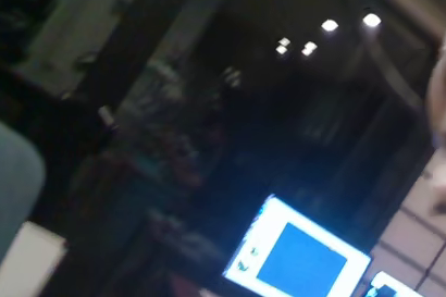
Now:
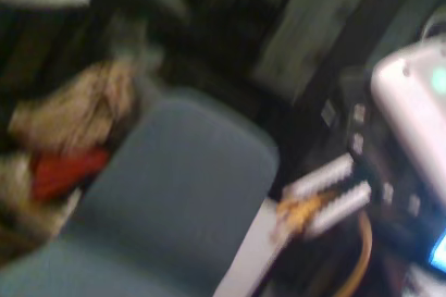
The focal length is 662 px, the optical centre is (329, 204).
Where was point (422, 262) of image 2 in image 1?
[214, 282]
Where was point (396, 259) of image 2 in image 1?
[186, 280]
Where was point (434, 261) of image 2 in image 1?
[227, 276]
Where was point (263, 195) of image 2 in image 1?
[23, 215]
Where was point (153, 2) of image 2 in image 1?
out of view
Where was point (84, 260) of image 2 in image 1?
out of view
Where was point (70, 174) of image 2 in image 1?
out of view
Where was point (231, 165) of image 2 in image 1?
out of view
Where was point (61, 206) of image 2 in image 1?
out of view
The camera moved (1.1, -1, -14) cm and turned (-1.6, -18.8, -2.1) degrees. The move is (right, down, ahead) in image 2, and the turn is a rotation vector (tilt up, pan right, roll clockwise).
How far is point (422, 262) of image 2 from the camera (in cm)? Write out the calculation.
In image 1: (214, 282)
Lens distortion: small
Corrected for the turn = (214, 282) rotated by (1.6, 18.8, 2.1) degrees = (431, 263)
Parallax in x = 431 − 422 = 9 px, too small to triangulate
Depth ≈ 227.6 cm
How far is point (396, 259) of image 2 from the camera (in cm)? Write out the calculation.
In image 1: (186, 280)
Lens distortion: small
Corrected for the turn = (186, 280) rotated by (1.6, 18.8, 2.1) degrees = (403, 259)
Parallax in x = 403 − 396 = 7 px, too small to triangulate
Depth ≈ 222.7 cm
